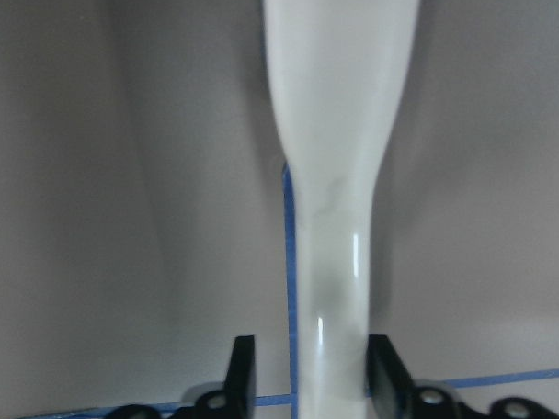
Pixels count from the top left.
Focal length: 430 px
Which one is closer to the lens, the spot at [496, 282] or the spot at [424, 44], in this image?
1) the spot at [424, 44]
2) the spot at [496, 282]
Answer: 1
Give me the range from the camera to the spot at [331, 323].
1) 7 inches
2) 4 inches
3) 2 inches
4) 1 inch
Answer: 1
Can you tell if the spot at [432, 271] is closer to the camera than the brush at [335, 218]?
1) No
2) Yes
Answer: 1
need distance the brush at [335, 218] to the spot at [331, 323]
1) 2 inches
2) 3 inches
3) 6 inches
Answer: 1
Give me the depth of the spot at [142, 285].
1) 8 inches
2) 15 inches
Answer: 1
